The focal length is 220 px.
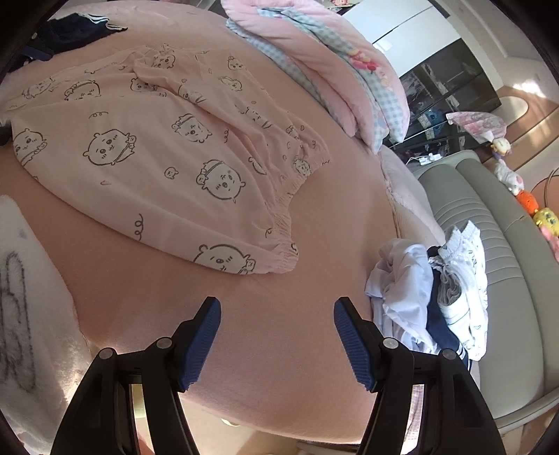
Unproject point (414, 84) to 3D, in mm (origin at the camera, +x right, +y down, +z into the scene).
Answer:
(1301, -1531, 1329)

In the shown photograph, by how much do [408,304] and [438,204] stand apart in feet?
3.522

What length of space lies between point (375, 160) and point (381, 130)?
0.705 feet

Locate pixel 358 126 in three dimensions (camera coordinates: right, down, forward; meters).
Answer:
(0.290, -0.429, 0.669)

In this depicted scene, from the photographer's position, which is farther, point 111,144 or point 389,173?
point 389,173

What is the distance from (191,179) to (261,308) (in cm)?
11.1

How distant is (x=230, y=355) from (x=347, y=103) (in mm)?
793

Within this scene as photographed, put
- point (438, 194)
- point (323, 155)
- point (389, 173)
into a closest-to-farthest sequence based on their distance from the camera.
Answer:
point (323, 155), point (389, 173), point (438, 194)

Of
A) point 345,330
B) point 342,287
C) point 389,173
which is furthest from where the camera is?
point 389,173

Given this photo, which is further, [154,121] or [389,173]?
[389,173]

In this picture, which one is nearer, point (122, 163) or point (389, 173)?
point (122, 163)

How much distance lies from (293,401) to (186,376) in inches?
4.45

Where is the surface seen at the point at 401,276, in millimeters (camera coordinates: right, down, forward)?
(140, 38, 218)

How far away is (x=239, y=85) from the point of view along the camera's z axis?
0.919 feet

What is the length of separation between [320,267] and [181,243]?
0.148 meters

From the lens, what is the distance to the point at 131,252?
0.112m

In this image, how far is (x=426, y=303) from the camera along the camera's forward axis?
20.2 centimetres

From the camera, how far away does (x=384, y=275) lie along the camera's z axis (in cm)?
27.2

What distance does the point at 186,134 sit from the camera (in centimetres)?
16.9

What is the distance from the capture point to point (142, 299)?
0.104 m

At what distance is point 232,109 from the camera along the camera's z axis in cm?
23.1

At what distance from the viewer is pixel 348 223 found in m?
0.332

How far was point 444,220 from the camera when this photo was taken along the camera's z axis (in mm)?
832
